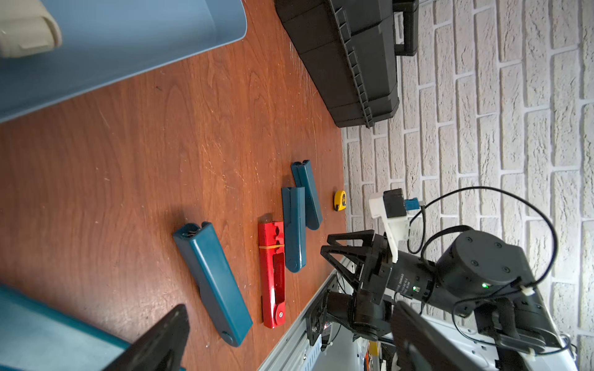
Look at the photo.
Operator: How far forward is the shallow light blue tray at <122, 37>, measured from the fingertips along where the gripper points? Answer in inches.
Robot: 5.5
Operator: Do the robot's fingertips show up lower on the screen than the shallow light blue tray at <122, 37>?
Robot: yes
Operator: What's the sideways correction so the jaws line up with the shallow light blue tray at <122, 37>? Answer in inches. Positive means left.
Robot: +5.5
